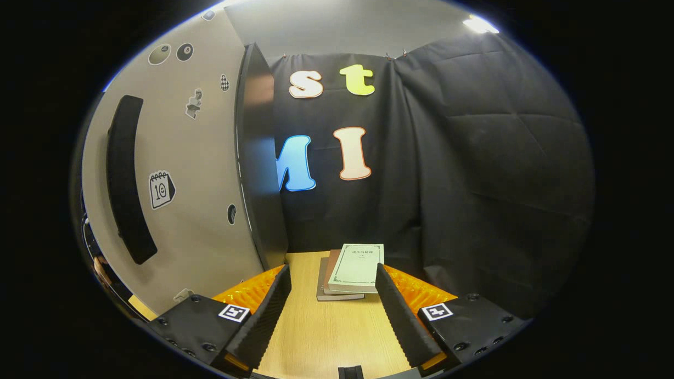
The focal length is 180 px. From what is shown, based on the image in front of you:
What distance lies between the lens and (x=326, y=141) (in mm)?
831

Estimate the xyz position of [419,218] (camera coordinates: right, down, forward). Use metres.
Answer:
(0.419, 0.161, 0.809)

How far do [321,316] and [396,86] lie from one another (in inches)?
48.29

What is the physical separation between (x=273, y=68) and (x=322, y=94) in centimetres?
38.7

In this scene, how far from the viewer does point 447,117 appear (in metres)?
0.604

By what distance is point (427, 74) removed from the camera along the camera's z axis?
614 millimetres

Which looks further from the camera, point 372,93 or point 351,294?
point 372,93

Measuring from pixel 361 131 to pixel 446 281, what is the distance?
0.947 m

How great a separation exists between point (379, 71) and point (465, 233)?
3.575 ft

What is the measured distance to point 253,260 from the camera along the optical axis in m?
0.361

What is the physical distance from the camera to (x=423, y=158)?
0.735 m

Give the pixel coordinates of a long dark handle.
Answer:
(128, 180)

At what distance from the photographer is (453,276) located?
60.3 cm

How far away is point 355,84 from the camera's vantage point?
0.814m

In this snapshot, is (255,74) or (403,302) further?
(255,74)

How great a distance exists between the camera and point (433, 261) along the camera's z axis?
712 millimetres

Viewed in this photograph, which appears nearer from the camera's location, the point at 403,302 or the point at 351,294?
the point at 403,302

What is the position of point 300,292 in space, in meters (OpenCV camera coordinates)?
(-0.127, 0.412, 0.511)
